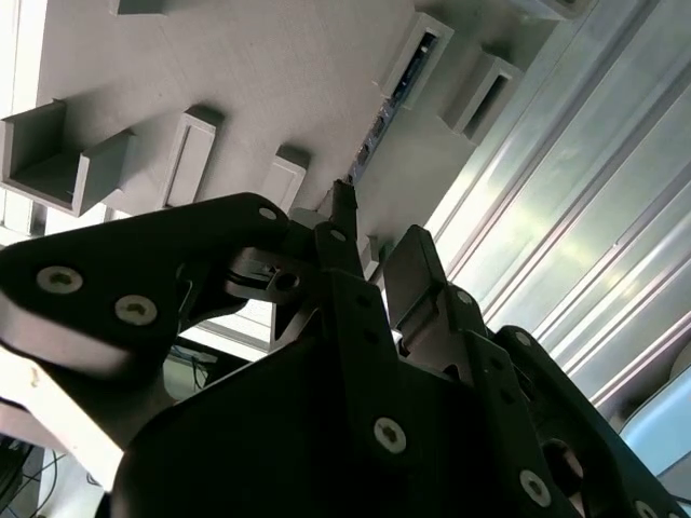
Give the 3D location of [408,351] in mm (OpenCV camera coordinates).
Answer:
(19, 29, 128)

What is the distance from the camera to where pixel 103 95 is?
0.208 m

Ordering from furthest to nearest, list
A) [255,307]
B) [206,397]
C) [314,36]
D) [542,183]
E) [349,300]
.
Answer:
1. [255,307]
2. [542,183]
3. [314,36]
4. [349,300]
5. [206,397]

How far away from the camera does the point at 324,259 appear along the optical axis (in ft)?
0.348

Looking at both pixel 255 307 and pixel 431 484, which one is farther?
pixel 255 307

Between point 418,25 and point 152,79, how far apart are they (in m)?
0.126

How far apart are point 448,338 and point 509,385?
0.81 inches

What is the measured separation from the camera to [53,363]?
0.066 meters

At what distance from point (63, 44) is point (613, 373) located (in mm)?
386

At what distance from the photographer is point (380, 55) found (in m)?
0.196

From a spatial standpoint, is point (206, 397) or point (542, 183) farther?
point (542, 183)

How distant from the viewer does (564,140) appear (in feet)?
0.718

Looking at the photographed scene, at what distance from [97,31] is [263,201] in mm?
146

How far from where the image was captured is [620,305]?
0.271m

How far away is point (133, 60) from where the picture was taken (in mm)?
199

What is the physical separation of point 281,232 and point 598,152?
7.52 inches

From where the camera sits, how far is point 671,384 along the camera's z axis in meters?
0.269

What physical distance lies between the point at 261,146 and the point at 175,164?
44 mm

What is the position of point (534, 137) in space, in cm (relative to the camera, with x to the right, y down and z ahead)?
(9.8, -6.1, 21.9)

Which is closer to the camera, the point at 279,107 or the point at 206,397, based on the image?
the point at 206,397

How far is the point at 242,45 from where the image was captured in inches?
7.66

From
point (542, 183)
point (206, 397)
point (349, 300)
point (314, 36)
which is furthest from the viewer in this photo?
point (542, 183)

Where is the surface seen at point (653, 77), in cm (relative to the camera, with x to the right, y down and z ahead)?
(14.8, -8.5, 20.2)
